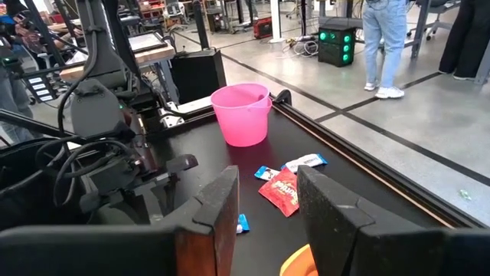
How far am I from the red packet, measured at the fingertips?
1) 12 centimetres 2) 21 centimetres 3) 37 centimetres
3)
